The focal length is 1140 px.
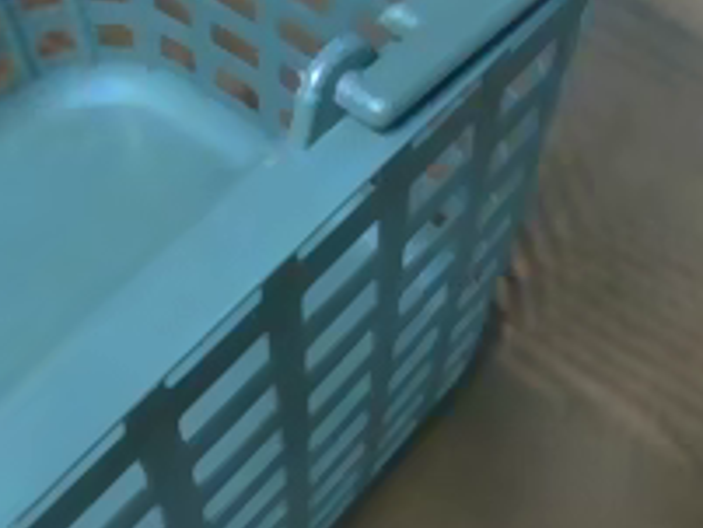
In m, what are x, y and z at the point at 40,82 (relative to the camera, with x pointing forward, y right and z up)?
(0.538, -0.132, 0.077)

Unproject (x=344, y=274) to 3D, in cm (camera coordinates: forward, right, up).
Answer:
(24.9, -0.1, -0.3)

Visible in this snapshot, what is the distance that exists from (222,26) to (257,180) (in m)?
0.317

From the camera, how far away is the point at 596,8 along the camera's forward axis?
1.969 feet

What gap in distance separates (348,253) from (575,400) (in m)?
0.247

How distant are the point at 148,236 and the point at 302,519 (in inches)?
6.91

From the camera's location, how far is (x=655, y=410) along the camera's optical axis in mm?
462

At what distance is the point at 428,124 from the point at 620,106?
38.6 centimetres

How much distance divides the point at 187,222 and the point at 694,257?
22.4 cm

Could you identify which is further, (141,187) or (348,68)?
(141,187)

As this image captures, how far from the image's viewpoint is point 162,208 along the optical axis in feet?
1.663

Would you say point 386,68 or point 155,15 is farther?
point 155,15

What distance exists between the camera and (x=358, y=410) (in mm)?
337

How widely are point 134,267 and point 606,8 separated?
0.282 metres

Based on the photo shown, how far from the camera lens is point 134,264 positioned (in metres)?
0.490

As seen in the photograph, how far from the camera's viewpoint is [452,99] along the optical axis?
0.201 metres

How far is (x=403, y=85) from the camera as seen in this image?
191 millimetres

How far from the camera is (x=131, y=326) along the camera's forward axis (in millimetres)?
173

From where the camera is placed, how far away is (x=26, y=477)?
6.28 inches

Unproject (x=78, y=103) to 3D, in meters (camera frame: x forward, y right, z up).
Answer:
(0.541, -0.117, 0.069)
